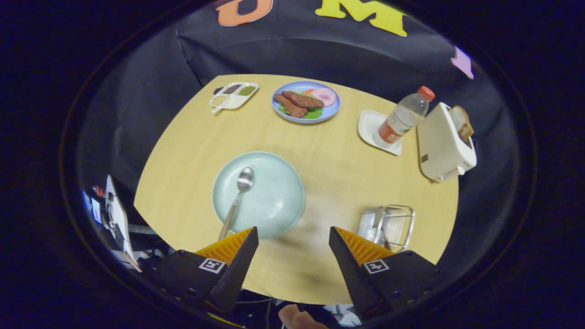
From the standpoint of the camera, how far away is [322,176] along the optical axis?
0.327 meters

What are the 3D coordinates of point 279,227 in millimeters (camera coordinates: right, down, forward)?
(-34, 136, 269)

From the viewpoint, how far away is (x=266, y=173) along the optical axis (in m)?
0.325

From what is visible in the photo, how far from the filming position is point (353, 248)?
0.091m

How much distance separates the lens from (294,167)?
1.112ft

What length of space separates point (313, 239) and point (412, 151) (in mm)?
396

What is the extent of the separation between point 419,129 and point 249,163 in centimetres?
53.6

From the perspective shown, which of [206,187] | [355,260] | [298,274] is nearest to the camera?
[355,260]

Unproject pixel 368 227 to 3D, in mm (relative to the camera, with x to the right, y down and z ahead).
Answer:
(148, 142, 255)

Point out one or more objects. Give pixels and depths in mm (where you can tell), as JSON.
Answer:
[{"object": "spoon", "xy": [237, 196], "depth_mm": 294}, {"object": "plate", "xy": [274, 192], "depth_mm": 308}, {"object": "wire cutlery holder", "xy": [388, 225]}]

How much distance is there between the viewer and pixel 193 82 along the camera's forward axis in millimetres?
607

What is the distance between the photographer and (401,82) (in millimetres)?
380

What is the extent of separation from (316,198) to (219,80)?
29.44 inches

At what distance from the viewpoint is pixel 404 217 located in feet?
0.890

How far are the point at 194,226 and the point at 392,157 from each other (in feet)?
1.847

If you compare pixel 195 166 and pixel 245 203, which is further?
pixel 195 166

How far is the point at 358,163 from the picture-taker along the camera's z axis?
1.106ft

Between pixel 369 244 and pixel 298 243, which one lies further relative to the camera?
pixel 298 243
